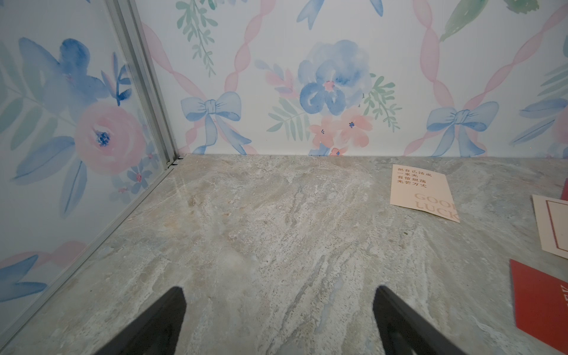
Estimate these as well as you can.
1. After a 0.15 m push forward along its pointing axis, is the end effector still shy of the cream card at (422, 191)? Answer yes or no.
yes
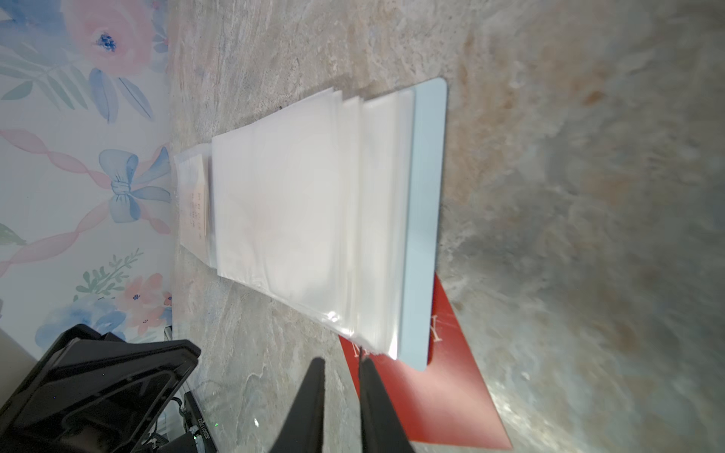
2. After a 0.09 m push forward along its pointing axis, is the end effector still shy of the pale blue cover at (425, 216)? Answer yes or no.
no
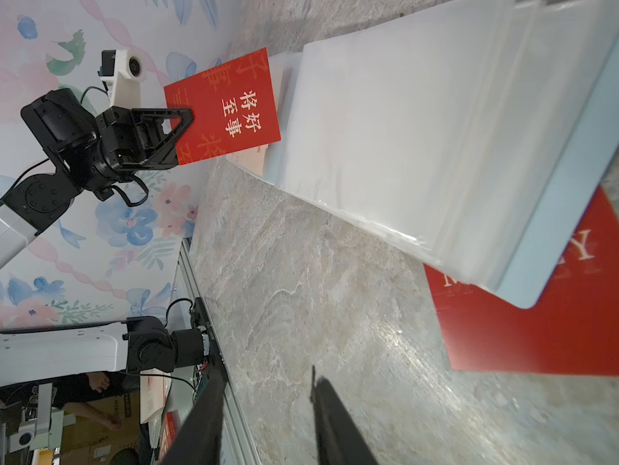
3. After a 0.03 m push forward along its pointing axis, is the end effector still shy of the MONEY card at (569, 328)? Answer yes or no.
yes
